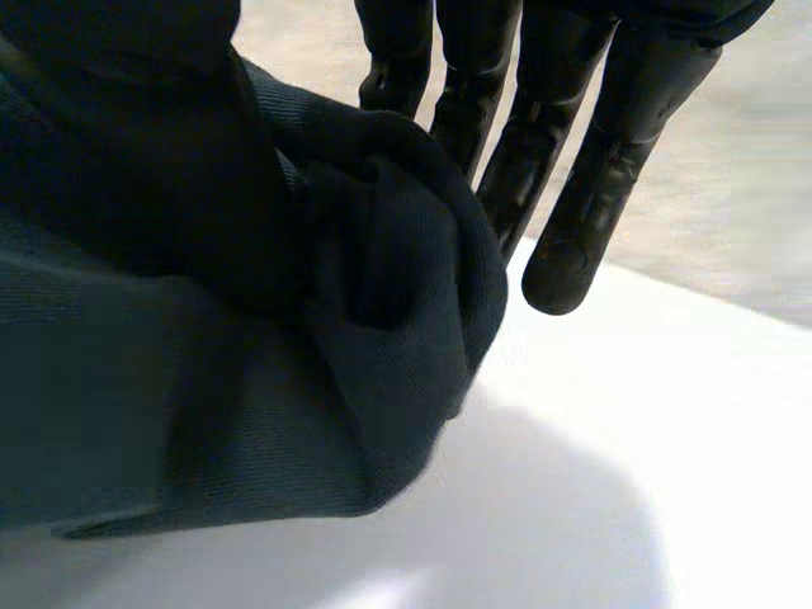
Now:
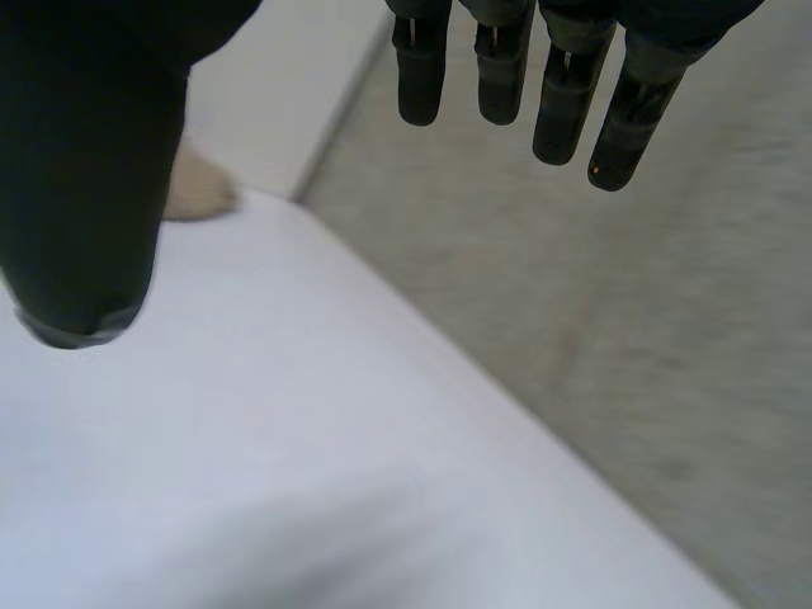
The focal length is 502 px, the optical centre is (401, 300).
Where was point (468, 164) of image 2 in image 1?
out of view
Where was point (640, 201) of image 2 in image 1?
out of view
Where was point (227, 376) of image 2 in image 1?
out of view
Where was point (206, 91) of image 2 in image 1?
out of view
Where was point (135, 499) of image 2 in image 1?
out of view
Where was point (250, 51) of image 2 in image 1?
out of view
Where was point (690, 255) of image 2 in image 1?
out of view
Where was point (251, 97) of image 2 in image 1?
out of view
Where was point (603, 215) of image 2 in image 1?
out of view
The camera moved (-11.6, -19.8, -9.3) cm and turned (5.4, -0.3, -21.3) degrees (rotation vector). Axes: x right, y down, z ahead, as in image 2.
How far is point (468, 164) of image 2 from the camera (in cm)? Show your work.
Same point in image 1: out of view, so can't triangulate
Depth ≈ 77.1 cm
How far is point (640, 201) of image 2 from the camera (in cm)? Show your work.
Same point in image 1: out of view, so can't triangulate
Depth ≈ 61.8 cm
